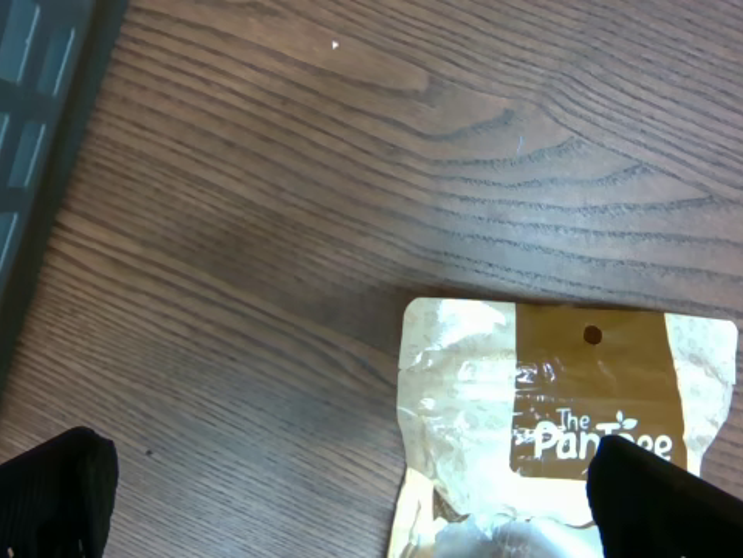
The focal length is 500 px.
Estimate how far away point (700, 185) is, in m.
0.217
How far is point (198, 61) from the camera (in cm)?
22.8
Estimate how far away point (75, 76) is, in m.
0.201
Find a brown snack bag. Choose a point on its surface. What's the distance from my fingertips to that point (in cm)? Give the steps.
Where the fingertips would meet: at (340, 458), depth ≈ 9.5 cm
Brown snack bag: at (531, 378), depth ≈ 19.0 cm
Forward = object depth − fingertip depth = 19.0 − 9.5 = 9.5 cm
Right of the fingertips ≈ 7.2 cm
Down from the fingertips ≈ 0.4 cm
Straight-line distance = √(forward² + right² + down²) = √(9.5² + 7.2² + 0.4²) = 11.9 cm
